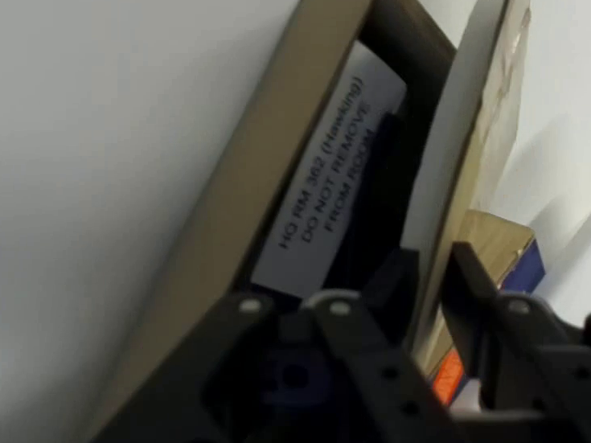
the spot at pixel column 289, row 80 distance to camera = 22.4 centimetres
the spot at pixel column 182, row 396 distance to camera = 9.8 centimetres
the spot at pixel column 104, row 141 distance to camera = 20.8 centimetres
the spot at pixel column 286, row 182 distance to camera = 20.3 centimetres
